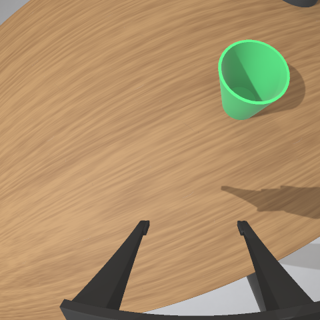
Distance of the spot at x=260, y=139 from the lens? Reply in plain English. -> From the lens, the spot at x=260, y=139 is about 28.1 centimeters away.
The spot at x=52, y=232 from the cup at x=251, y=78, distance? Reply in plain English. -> The real-world distance between the spot at x=52, y=232 and the cup at x=251, y=78 is approximately 38.6 centimeters.
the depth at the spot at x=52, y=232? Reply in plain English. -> The estimated depth of the spot at x=52, y=232 from the camera is 33.6 centimeters.
